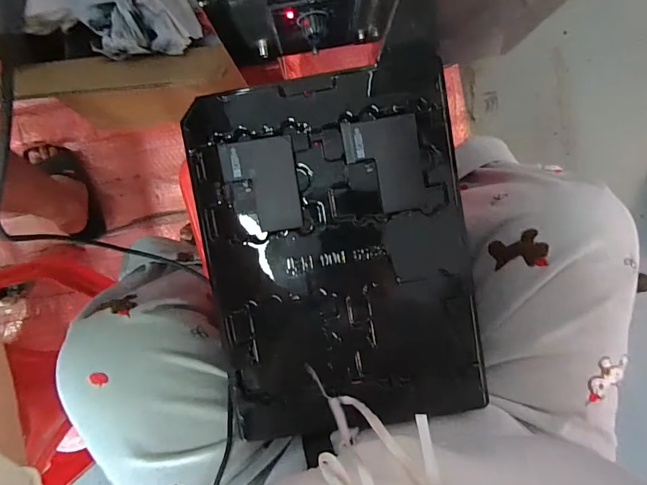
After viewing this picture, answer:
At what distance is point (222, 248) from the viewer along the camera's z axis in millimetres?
341

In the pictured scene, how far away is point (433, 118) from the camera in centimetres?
32.9

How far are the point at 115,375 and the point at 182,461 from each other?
0.10m

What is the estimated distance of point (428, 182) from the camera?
33.1 centimetres

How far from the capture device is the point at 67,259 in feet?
3.05

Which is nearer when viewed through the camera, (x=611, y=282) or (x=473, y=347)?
(x=473, y=347)

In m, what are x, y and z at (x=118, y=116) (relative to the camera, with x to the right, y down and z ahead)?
(-0.444, -0.272, 0.884)

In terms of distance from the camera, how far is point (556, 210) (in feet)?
1.41

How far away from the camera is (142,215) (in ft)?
3.31

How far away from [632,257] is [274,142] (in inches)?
14.29

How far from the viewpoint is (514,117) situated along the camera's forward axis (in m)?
0.97

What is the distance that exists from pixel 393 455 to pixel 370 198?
19.8 cm

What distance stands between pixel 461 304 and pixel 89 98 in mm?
841

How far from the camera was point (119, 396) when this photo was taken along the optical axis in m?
0.39

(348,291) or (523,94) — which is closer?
(348,291)

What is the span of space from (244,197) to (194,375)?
0.19 meters

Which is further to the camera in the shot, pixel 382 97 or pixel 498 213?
pixel 498 213

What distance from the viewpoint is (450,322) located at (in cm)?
33.9

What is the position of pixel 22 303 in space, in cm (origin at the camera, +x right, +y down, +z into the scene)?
(-75.7, 15.3, 102.5)

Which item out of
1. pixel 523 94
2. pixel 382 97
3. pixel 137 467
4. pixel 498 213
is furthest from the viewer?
pixel 523 94

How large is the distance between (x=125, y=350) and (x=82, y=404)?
6.2 cm

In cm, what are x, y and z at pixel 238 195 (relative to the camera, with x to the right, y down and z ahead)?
(-7.1, -3.9, 34.0)

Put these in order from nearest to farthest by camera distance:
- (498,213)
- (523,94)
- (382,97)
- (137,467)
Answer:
(382,97)
(137,467)
(498,213)
(523,94)
